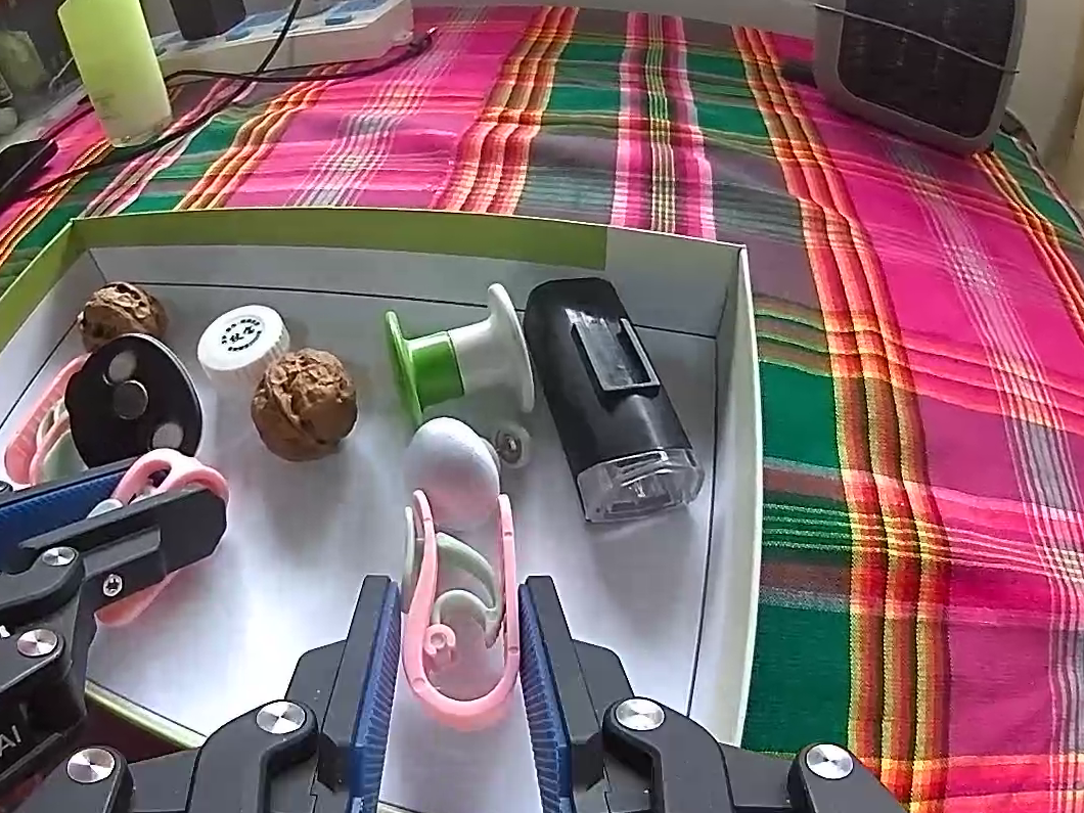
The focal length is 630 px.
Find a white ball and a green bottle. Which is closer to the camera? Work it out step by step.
White ball: pixel (452, 460), depth ≈ 13.3 cm
Green bottle: pixel (105, 27), depth ≈ 26.5 cm
Comparison: 13.3 < 26.5
Closer to the camera: white ball
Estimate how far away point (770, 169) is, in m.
0.230
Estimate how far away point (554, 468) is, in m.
0.155
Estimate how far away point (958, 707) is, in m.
0.103
